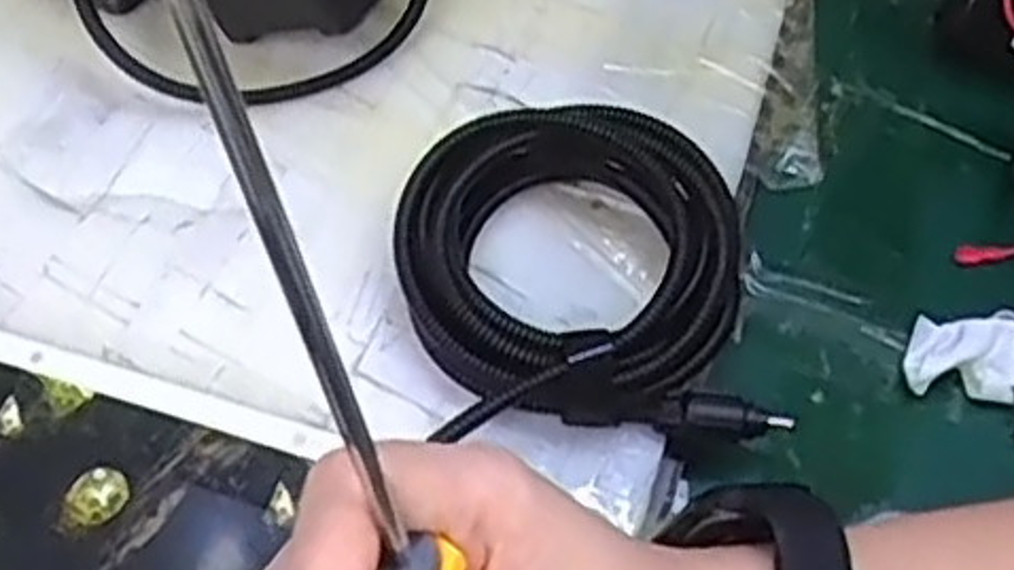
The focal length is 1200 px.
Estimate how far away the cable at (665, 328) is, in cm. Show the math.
Endpoints: (394, 265), (742, 265)
Physical span ~ 12.9 cm
Span in pixels = 742 - 394 = 348 px
Distance = focal length * physical span / span in pixels = 1200 * 12.9 / 348 = 44.5 cm
